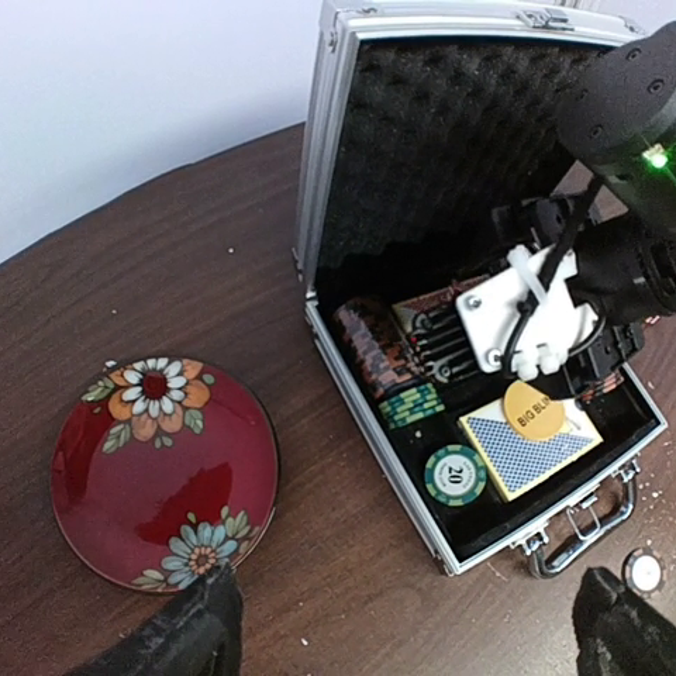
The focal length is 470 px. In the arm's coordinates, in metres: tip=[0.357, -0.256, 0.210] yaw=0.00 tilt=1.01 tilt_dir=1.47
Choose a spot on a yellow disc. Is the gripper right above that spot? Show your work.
Yellow disc: pixel (534, 414)
Spot straight below the gripper: (356, 615)
Offset right in the picture ≈ 0.114 m
Offset up in the picture ≈ 0.130 m
Picture right, in the arm's axes = (cos(yaw), sin(yaw)) = (cos(0.00), sin(0.00)) = (1.000, 0.000)
Picture up, in the arm's axes = (-sin(yaw), cos(yaw)) = (0.000, 1.000)
Move = offset right × picture right + offset up × picture up = 0.114 × (1.000, 0.000) + 0.130 × (0.000, 1.000) = (0.114, 0.130) m
Goal = tip + move = (0.357, -0.256) + (0.114, 0.130) = (0.471, -0.126) m
Distance to move = √(0.114² + 0.130²) = 0.173 m
Lined up (within 0.02 m)? 0.173 ≥ 0.02, so no
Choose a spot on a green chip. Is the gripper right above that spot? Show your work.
Green chip: pixel (455, 475)
Spot straight below the gripper: (356, 615)
Offset right in the picture ≈ 0.059 m
Offset up in the picture ≈ 0.089 m
Picture right, in the arm's axes = (cos(yaw), sin(yaw)) = (cos(0.00), sin(0.00)) = (1.000, 0.000)
Picture up, in the arm's axes = (-sin(yaw), cos(yaw)) = (0.000, 1.000)
Move = offset right × picture right + offset up × picture up = 0.059 × (1.000, 0.000) + 0.089 × (0.000, 1.000) = (0.059, 0.089) m
Goal = tip + move = (0.357, -0.256) + (0.059, 0.089) = (0.416, -0.167) m
Distance to move = √(0.059² + 0.089²) = 0.107 m
Lined up (within 0.02 m)? 0.107 ≥ 0.02, so no
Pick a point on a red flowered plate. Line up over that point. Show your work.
Red flowered plate: pixel (164, 471)
Spot straight below the gripper: (356, 615)
Offset right in the picture ≈ -0.130 m
Offset up in the picture ≈ 0.076 m
Picture right, in the arm's axes = (cos(yaw), sin(yaw)) = (cos(0.00), sin(0.00)) = (1.000, 0.000)
Picture up, in the arm's axes = (-sin(yaw), cos(yaw)) = (0.000, 1.000)
Move = offset right × picture right + offset up × picture up = -0.130 × (1.000, 0.000) + 0.076 × (0.000, 1.000) = (-0.130, 0.076) m
Goal = tip + move = (0.357, -0.256) + (-0.130, 0.076) = (0.227, -0.180) m
Distance to move = √((-0.130)² + 0.076²) = 0.151 m
Lined up before moving (within 0.02 m)? 0.151 ≥ 0.02, so no
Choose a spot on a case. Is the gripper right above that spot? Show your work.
Case: pixel (434, 99)
Spot straight below the gripper: (356, 615)
Offset right in the picture ≈ 0.013 m
Offset up in the picture ≈ 0.220 m
Picture right, in the arm's axes = (cos(yaw), sin(yaw)) = (cos(0.00), sin(0.00)) = (1.000, 0.000)
Picture up, in the arm's axes = (-sin(yaw), cos(yaw)) = (0.000, 1.000)
Move = offset right × picture right + offset up × picture up = 0.013 × (1.000, 0.000) + 0.220 × (0.000, 1.000) = (0.013, 0.220) m
Goal = tip + move = (0.357, -0.256) + (0.013, 0.220) = (0.370, -0.036) m
Distance to move = √(0.013² + 0.220²) = 0.220 m
Lined up (within 0.02 m)? 0.220 ≥ 0.02, so no
